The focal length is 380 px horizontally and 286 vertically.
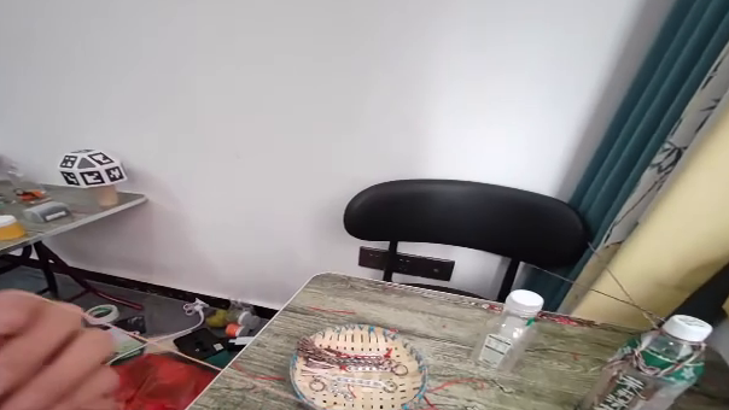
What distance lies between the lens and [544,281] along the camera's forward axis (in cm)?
83.8

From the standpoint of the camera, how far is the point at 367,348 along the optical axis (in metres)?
0.524

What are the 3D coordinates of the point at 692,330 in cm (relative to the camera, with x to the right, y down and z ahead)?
(30.4, 15.4, 33.9)

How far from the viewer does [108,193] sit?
1157 mm

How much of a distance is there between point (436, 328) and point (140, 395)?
93.6cm

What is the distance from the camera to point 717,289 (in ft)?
1.885

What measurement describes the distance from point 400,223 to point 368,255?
263mm

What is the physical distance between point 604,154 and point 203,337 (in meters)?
1.283

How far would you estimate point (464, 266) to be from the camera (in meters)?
1.011

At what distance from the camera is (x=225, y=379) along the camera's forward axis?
0.469m

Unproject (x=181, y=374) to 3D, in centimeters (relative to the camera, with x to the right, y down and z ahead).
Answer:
(-56.2, 68.6, 104.5)

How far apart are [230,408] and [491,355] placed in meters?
0.361

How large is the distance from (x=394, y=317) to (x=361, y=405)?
0.708 feet

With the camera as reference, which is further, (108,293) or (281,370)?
(108,293)

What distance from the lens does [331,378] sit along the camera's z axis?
0.471 meters

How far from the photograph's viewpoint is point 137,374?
1.002 metres

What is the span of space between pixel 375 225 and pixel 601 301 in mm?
469

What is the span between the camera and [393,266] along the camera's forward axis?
3.435 feet

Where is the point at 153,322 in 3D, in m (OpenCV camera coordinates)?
(-0.822, 0.601, 1.369)
